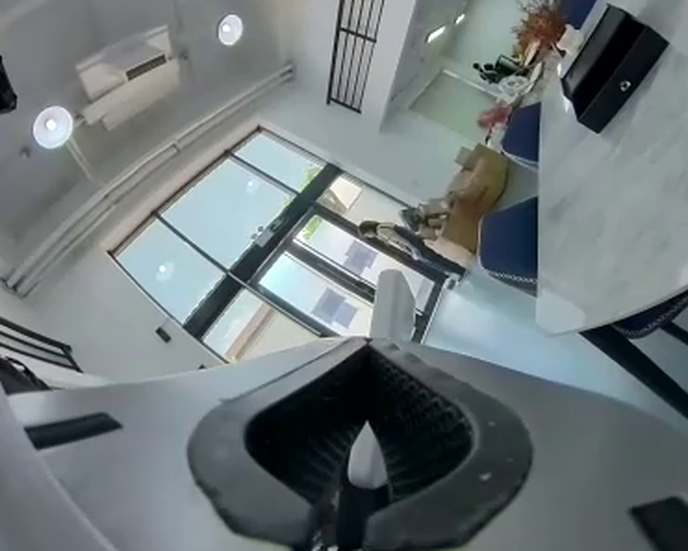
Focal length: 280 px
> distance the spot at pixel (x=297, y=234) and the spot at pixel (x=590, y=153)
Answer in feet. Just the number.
13.1
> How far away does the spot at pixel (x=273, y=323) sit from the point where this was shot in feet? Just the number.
12.4
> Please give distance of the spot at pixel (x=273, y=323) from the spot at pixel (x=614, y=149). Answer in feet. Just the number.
12.5
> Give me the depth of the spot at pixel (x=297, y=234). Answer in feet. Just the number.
13.8
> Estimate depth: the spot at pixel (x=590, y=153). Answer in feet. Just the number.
1.3
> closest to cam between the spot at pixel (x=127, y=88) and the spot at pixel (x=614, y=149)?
spot at pixel (x=614, y=149)
